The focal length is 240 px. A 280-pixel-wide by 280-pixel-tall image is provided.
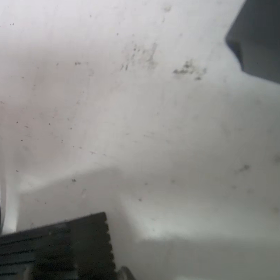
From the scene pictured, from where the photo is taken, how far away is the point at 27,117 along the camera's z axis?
136 mm

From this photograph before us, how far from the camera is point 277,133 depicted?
0.091 meters

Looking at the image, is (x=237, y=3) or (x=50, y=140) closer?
(x=237, y=3)

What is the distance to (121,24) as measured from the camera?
0.118 m

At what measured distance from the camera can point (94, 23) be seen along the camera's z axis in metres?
0.125

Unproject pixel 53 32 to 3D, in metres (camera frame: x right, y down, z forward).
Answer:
(-0.053, -0.062, 0.136)

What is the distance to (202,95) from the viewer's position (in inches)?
3.95

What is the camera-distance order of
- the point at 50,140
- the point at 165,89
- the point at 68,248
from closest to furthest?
the point at 68,248
the point at 165,89
the point at 50,140

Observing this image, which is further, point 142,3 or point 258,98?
point 142,3

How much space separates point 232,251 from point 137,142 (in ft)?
0.163

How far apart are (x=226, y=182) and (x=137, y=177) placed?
0.033 metres

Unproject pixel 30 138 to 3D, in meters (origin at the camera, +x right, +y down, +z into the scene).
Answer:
(-0.067, -0.001, 0.133)

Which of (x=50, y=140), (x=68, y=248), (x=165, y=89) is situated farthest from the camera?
(x=50, y=140)

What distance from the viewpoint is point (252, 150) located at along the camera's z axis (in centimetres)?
9.3

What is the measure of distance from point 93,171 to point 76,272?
44mm

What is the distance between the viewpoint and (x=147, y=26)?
113 mm

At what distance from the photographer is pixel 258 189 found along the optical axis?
3.57 inches

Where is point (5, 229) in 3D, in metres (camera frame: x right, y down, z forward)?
(-0.085, 0.054, 0.133)

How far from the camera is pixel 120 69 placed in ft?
0.378

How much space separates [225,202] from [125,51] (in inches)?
2.89

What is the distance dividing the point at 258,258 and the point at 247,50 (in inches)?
2.38

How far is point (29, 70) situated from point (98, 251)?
0.363 feet
